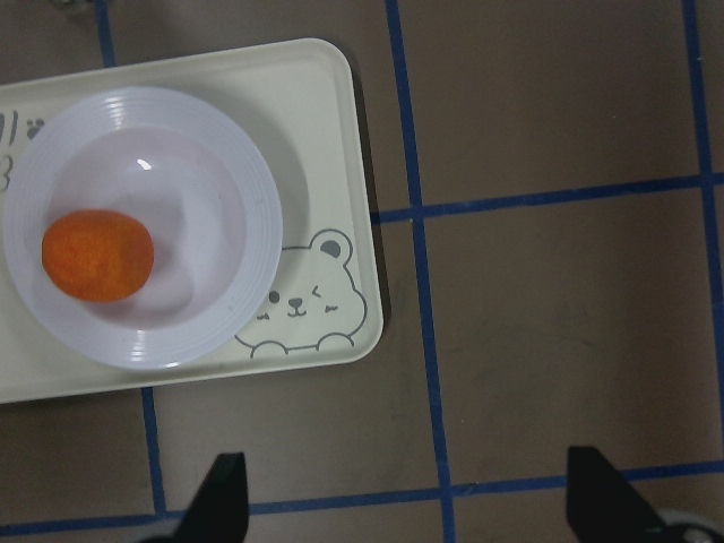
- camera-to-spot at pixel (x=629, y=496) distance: 4.6 inches.
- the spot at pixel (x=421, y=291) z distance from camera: 17.1 inches.
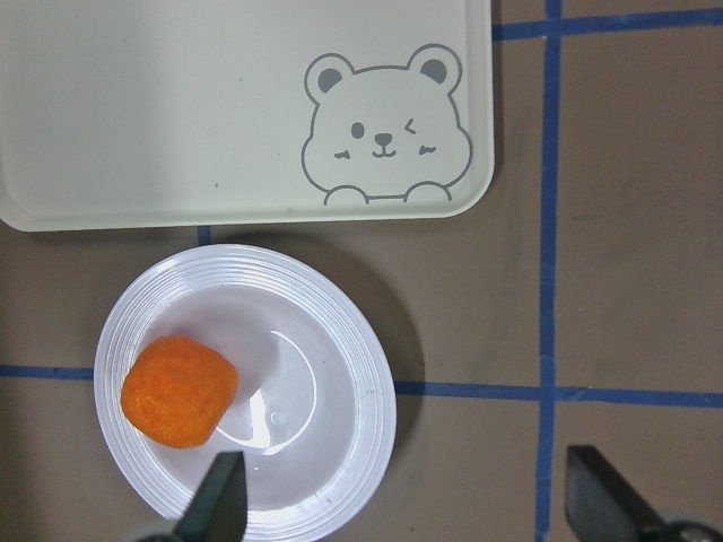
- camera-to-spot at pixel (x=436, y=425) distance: 14.7 inches.
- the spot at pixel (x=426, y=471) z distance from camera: 15.0 inches.
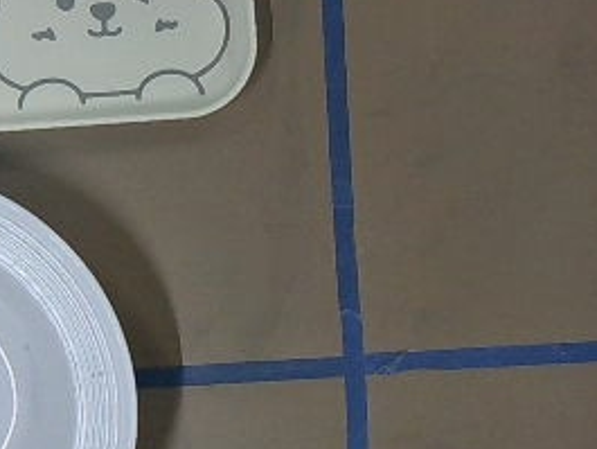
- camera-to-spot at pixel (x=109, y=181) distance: 19.5 inches.
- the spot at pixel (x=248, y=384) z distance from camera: 19.8 inches.
